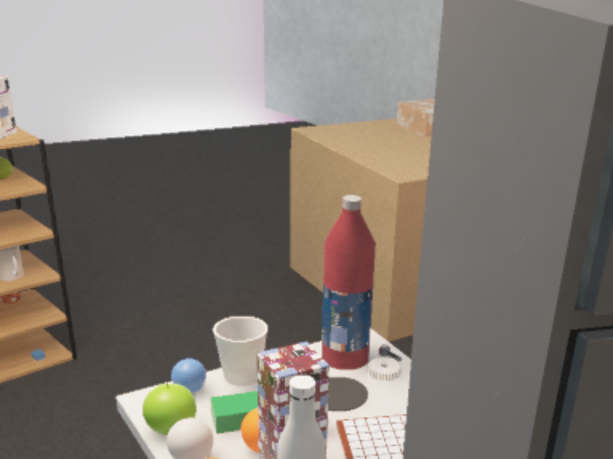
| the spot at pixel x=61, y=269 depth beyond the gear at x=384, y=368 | 4.5 ft |
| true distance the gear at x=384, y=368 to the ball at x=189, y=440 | 1.3 ft |
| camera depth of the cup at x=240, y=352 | 4.2 ft |
